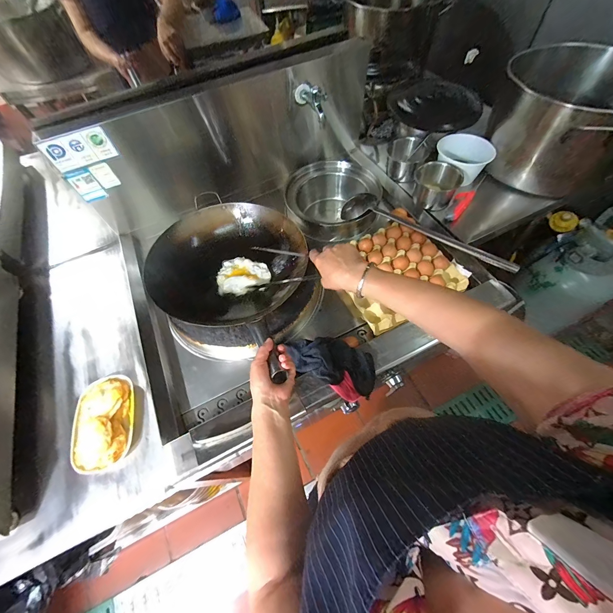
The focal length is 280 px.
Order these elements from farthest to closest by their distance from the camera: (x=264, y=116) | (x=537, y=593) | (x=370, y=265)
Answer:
1. (x=264, y=116)
2. (x=370, y=265)
3. (x=537, y=593)

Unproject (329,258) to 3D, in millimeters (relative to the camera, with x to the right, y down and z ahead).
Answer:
(40, -83, 493)

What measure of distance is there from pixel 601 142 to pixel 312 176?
746mm

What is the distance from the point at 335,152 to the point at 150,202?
0.787 meters

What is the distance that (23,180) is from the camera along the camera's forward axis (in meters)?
1.144

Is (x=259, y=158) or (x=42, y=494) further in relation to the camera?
(x=259, y=158)

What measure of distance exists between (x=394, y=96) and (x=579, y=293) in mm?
993

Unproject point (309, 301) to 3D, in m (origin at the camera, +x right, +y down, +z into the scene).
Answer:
(0.009, -0.012, 0.737)

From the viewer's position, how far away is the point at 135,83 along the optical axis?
1246 millimetres

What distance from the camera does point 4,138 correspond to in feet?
4.278

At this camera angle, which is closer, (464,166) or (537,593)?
(537,593)

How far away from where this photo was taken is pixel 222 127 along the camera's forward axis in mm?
1067

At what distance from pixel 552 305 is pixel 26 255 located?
202.4cm

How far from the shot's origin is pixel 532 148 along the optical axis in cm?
81.2

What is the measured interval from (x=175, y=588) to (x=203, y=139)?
1748 millimetres

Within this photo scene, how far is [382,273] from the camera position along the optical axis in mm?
439

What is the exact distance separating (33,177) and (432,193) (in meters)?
1.557

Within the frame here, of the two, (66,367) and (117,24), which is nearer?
(66,367)

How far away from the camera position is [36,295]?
959mm

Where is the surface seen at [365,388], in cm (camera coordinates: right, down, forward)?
(12.7, 17.4, 60.8)

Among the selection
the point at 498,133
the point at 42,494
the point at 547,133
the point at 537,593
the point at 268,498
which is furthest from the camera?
the point at 498,133

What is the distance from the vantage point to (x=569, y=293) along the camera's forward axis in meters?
1.052

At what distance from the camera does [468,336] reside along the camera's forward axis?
0.365 meters
